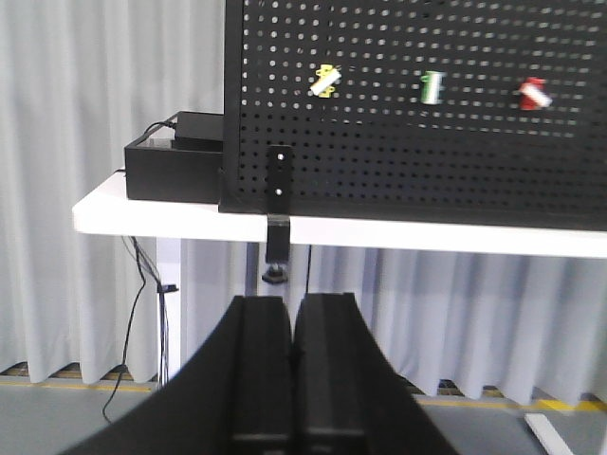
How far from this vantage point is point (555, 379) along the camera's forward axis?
1.57 metres

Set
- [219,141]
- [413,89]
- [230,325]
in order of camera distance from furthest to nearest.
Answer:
[219,141] → [413,89] → [230,325]

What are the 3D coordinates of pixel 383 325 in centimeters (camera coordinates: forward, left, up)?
(143.7, -27.5, -36.4)

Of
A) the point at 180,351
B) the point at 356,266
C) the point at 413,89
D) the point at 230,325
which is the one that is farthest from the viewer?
the point at 356,266

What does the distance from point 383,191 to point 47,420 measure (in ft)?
4.11

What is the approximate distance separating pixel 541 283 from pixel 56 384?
1.52 metres

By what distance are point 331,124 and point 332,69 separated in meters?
0.07

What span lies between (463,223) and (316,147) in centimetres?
22.6

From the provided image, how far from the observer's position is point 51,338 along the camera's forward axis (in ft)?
4.80

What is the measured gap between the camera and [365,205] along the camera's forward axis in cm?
62.3

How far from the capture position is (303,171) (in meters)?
0.60

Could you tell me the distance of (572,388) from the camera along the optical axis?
154.1 cm

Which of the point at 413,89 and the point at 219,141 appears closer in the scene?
the point at 413,89

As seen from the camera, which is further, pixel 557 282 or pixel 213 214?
pixel 557 282

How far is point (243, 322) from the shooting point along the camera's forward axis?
0.11 meters

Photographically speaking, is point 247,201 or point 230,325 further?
point 247,201

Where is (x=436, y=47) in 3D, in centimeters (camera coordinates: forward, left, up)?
(56.8, -17.2, 19.3)

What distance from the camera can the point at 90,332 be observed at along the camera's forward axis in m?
1.42

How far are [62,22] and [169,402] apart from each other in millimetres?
1349

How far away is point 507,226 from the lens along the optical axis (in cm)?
63.9

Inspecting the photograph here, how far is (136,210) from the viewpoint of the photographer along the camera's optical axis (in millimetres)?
603

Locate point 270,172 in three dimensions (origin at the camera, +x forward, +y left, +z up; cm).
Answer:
(59.3, 2.9, 4.3)

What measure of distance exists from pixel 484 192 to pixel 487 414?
1178 mm
